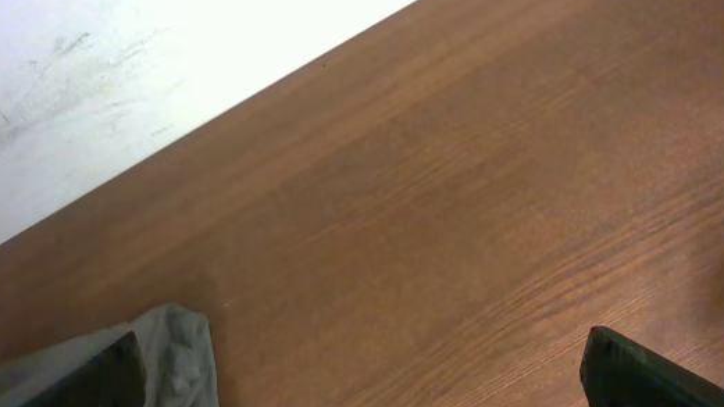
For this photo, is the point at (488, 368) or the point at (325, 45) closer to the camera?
The point at (488, 368).
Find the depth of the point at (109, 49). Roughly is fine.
47 centimetres.
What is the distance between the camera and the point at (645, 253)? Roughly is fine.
38 centimetres.
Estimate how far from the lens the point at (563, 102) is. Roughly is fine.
46 centimetres.
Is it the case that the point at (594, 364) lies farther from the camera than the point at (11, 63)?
No.
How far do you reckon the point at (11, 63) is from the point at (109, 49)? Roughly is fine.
9 centimetres.
